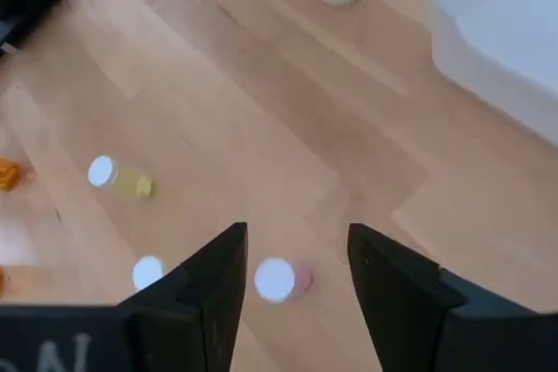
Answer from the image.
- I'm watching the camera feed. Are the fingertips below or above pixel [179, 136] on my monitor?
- Below
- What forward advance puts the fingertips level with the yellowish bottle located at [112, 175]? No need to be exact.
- 168 mm
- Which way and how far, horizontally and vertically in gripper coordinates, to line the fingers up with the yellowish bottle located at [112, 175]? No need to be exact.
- Left: 137 mm / down: 35 mm
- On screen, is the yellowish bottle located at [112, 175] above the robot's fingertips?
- Yes
